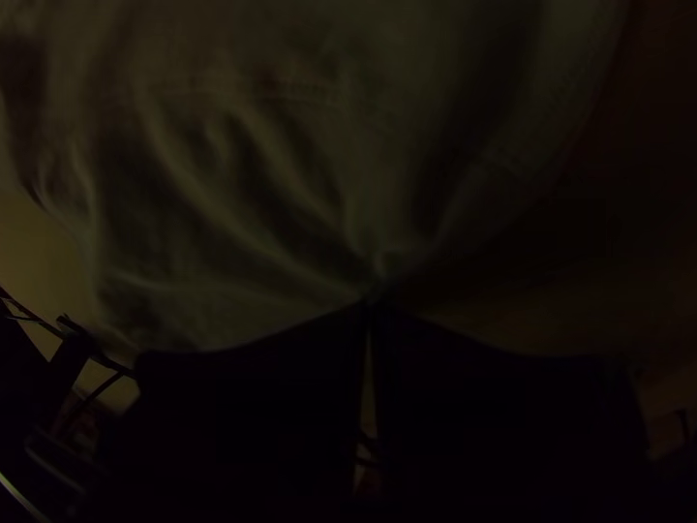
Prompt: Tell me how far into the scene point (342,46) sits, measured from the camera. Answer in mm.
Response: Relative to the camera, point (342,46) sits at a depth of 62 mm.

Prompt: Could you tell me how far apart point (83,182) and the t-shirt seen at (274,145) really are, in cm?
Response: Point (83,182) and the t-shirt seen at (274,145) are 8.5 cm apart.

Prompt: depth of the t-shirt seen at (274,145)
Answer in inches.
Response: Measured from the camera, the t-shirt seen at (274,145) is 3.2 in away.

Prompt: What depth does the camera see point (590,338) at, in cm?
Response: The range from the camera to point (590,338) is 11.5 cm.

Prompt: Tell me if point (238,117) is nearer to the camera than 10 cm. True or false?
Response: true

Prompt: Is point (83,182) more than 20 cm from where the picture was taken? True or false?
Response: false

